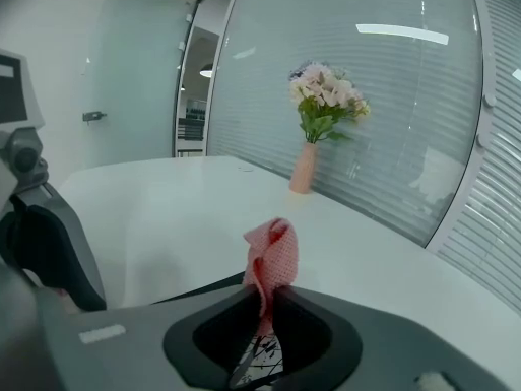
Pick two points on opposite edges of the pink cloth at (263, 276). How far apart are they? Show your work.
True span: about 3.7 cm
Edge pixels: (245, 276), (296, 276)
Apparent span = 296 - 245 = 51 px
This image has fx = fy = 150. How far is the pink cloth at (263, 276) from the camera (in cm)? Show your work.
Depth = focal length * true span / apparent span = 150 * 3.7 / 51 = 10.9 cm
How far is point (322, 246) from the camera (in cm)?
21.7
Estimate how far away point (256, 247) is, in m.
0.114
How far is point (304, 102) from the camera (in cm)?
24.2
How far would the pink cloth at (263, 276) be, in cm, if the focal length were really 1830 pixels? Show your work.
Depth = focal length * true span / apparent span = 1830 * 3.7 / 51 = 132.8 cm
